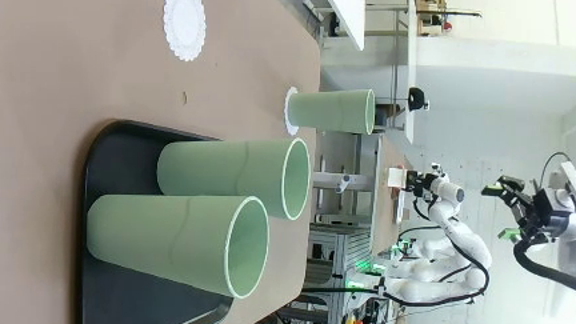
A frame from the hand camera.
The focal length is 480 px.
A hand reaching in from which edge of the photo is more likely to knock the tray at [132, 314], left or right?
Left.

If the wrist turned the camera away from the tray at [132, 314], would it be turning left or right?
Right.

